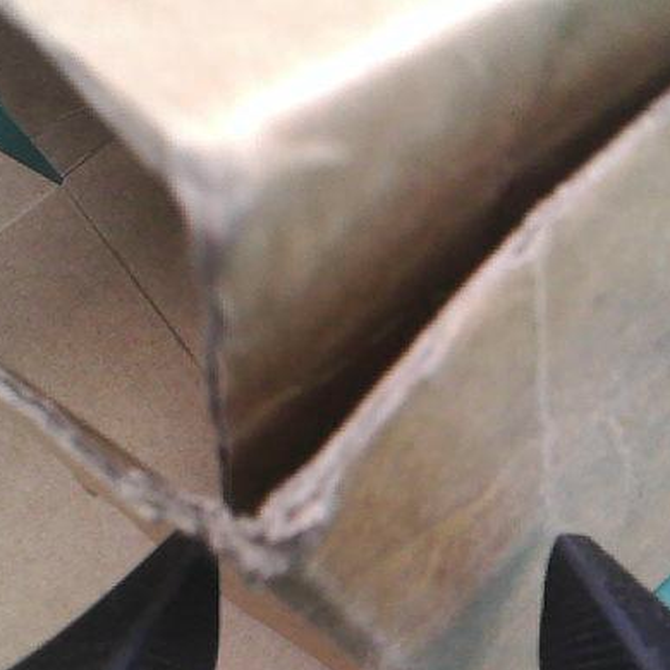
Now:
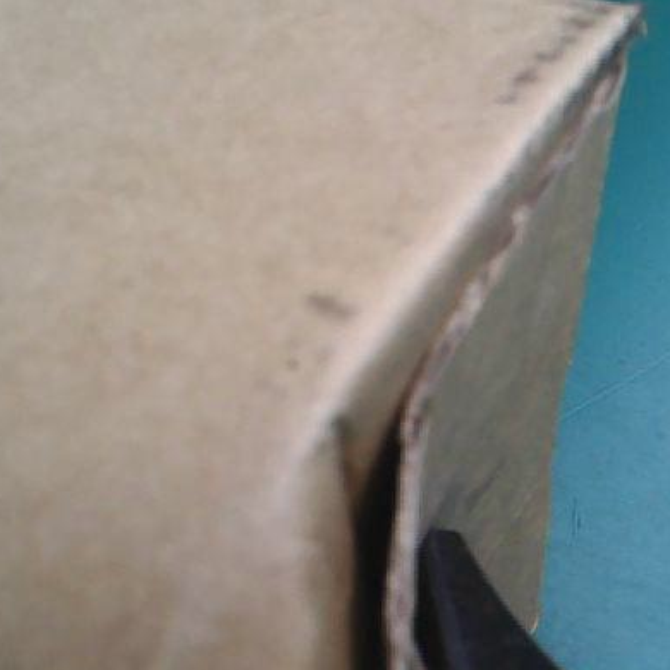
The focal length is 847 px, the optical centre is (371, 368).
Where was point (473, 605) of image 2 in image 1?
on the gripper
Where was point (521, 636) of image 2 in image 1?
on the gripper
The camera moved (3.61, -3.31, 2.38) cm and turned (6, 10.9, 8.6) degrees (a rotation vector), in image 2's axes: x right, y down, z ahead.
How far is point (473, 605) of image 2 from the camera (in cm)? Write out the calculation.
Match in image 1: it moves with the camera, so can't triangulate
Depth by eye ≈ 9.4 cm
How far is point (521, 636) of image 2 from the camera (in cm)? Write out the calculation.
Match in image 1: it moves with the camera, so can't triangulate
Depth by eye ≈ 8.9 cm
